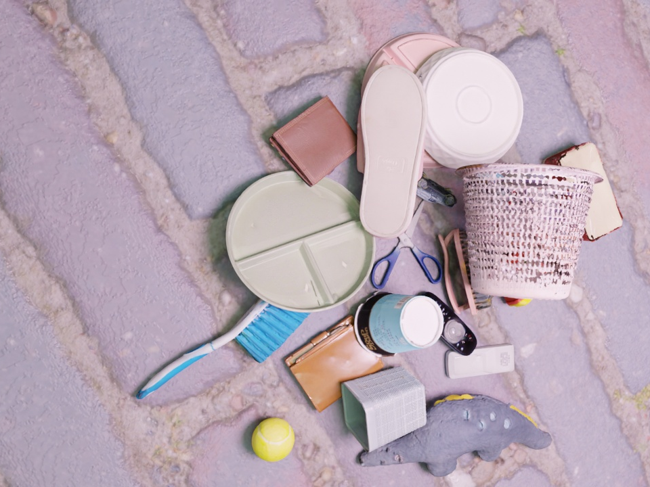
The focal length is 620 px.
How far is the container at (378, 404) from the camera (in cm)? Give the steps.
Edges: (344, 420), (425, 395)
True size across the line of sight ≈ 13.5 cm
Apparent size = √((425 - 344)² + (420 - 395)²) = 85 px
Distance = focal length × true size / apparent size = 620 × 13.5 / 85 = 98.5 cm
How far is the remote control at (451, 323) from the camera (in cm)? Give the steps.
Edges: (417, 293), (471, 353)
True size across the line of sight ≈ 13.8 cm
Apparent size = √((471 - 417)² + (353 - 293)²) = 81 px
Distance = focal length × true size / apparent size = 620 × 13.8 / 81 = 105.6 cm
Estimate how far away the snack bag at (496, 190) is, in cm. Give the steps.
Edges: (471, 181), (516, 192)
True size across the line of sight ≈ 8.0 cm
Apparent size = √((516 - 471)² + (192 - 181)²) = 46 px
Distance = focal length × true size / apparent size = 620 × 8.0 / 46 = 107.8 cm
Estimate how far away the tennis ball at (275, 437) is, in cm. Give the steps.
Edges: (272, 417), (272, 462)
True size across the line of sight ≈ 6.9 cm
Apparent size = 462 - 417 = 45 px
Distance = focal length × true size / apparent size = 620 × 6.9 / 45 = 95.1 cm
